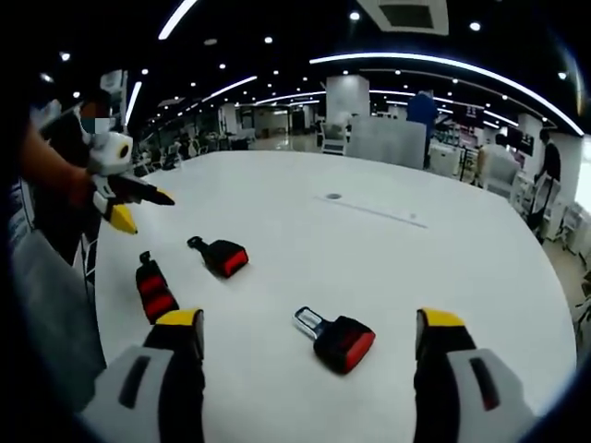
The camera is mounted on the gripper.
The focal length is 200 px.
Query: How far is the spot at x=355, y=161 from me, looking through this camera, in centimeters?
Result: 93.1
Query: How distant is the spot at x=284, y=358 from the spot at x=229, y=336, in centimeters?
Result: 6.8
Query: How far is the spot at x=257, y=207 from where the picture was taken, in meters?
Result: 0.479
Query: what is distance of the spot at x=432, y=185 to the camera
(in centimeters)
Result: 64.0
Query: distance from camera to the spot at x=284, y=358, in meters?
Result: 0.164
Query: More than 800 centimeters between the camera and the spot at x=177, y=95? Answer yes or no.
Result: no
